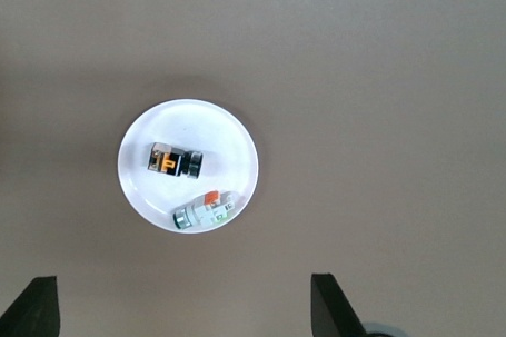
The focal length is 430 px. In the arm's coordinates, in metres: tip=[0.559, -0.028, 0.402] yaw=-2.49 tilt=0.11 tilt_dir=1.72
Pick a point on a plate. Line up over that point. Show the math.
Plate: at (186, 124)
Going straight down, the gripper lands at: (217, 106)
Error right in the image ≈ -0.042 m
Error up in the image ≈ -0.024 m
Image right, in the arm's axes = (cos(yaw), sin(yaw)) = (cos(-2.49), sin(-2.49)) = (-0.795, -0.606)
Image up, in the arm's axes = (-sin(yaw), cos(yaw)) = (0.606, -0.795)
Move = error right · image right + error up · image up = -0.042 · (-0.795, -0.606) + (-0.024) · (0.606, -0.795) = (0.019, 0.045) m
New position = tip + move = (0.559, -0.028) + (0.019, 0.045) = (0.578, 0.017) m
Length of the move = √(0.019² + 0.045²) = 0.049 m
Lined up before the move (within 0.02 m)? 0.049 ≥ 0.02, so no
